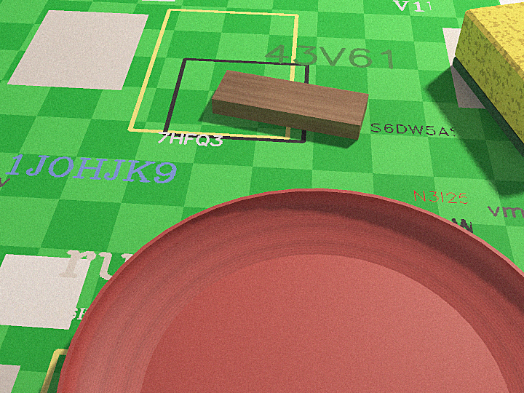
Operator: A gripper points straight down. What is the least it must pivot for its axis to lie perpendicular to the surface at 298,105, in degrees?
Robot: 0°.
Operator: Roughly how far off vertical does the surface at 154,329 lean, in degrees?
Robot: 73°.
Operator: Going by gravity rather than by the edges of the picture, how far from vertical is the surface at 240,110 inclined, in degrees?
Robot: 0°.
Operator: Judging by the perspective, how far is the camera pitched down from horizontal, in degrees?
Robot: 46°.
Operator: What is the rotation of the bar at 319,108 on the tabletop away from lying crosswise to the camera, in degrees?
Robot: 16°.
